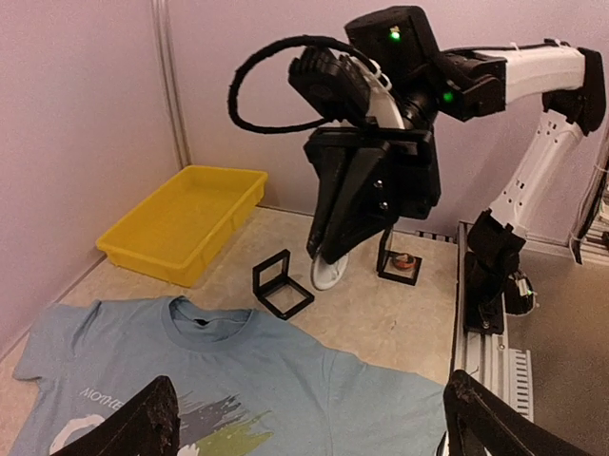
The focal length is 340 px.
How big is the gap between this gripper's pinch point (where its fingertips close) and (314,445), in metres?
0.325

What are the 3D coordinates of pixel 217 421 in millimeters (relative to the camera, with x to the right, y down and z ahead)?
(-112, 246, 371)

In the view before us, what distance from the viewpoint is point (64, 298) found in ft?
1.806

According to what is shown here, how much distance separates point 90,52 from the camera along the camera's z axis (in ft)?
1.730

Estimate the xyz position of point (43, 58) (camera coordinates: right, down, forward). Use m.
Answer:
(-0.481, -0.313, 0.429)

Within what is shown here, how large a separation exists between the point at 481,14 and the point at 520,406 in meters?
0.642

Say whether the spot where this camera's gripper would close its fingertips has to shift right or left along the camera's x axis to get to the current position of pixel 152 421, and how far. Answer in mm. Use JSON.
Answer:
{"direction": "left", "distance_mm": 44}

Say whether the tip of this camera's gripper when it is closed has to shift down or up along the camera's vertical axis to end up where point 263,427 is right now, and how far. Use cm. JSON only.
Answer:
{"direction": "down", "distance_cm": 19.7}

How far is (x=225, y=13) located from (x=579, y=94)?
696mm

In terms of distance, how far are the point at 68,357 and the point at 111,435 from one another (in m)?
0.540

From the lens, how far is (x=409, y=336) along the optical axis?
0.477 metres

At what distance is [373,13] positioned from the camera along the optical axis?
0.246 metres

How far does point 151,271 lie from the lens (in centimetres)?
58.3

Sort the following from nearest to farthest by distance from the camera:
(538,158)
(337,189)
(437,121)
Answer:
(337,189) → (538,158) → (437,121)

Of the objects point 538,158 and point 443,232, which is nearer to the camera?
point 538,158

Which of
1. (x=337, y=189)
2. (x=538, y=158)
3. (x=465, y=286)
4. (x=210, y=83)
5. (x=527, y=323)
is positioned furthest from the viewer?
(x=210, y=83)

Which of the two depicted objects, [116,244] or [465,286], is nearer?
[465,286]

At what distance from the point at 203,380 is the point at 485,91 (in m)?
0.481

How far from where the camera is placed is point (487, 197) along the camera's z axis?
66.3cm

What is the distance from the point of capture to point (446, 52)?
0.911ft

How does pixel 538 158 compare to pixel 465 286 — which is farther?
pixel 465 286

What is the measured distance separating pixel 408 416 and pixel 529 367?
0.211 metres

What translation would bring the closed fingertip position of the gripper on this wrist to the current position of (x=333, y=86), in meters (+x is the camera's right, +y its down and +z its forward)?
(0.015, -0.131, 0.086)

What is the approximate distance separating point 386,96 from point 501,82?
14.3 cm

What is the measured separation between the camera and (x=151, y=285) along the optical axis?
1.922 feet

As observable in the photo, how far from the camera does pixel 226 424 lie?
1.208ft

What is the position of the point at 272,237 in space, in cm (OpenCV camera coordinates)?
(-6.8, 1.8, 69.9)
